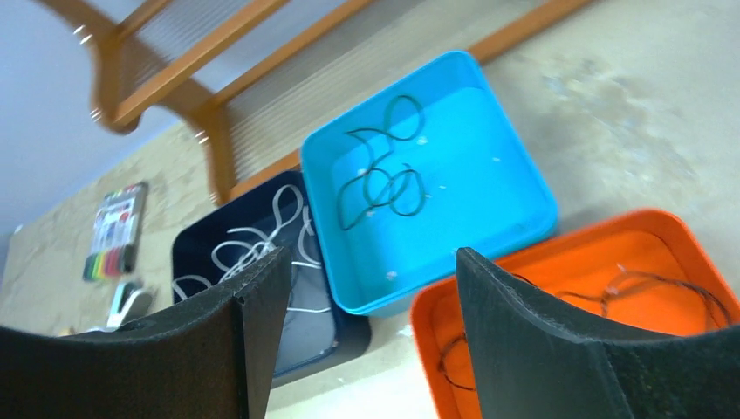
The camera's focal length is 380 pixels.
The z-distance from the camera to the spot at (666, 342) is 4.2 centimeters.
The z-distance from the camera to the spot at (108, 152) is 62.6 centimeters.
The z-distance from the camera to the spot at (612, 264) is 27.7 centimeters.
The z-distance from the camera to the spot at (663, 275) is 26.1 centimeters.
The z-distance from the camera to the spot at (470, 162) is 35.1 centimeters.
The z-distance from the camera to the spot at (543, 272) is 29.5 centimeters.
